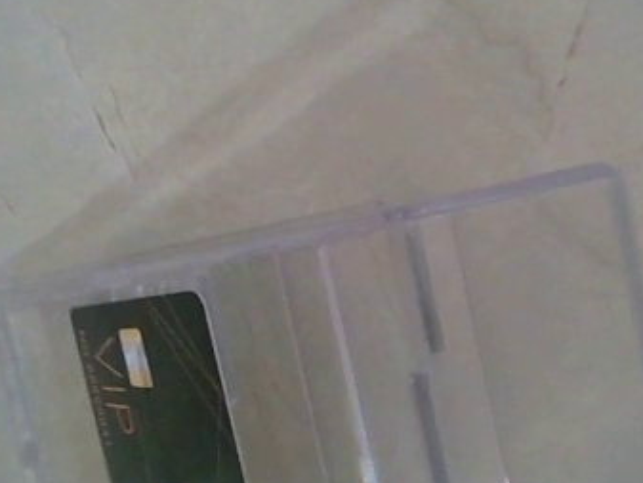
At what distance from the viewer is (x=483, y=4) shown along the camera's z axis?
0.594 feet

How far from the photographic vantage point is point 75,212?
16.3cm

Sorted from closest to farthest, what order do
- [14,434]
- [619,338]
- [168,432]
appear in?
1. [168,432]
2. [14,434]
3. [619,338]

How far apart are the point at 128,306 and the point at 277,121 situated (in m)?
0.058

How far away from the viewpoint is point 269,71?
17.1 cm

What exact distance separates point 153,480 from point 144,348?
0.027 metres

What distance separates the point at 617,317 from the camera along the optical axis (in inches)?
7.33

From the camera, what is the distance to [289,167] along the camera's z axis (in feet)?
0.563

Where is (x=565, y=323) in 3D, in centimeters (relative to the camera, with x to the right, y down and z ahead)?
(6.0, 2.0, 18.4)

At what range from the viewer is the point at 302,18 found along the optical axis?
0.173 meters

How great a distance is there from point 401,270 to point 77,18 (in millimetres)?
91

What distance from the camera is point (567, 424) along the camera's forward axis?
0.183 meters

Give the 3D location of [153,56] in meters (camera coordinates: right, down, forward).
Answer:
(-0.037, -0.041, 0.166)

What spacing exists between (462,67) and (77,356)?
0.111 meters

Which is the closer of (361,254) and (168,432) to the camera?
(168,432)

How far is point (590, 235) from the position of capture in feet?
0.607

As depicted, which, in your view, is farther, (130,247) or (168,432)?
(130,247)

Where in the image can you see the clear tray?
[537, 308]
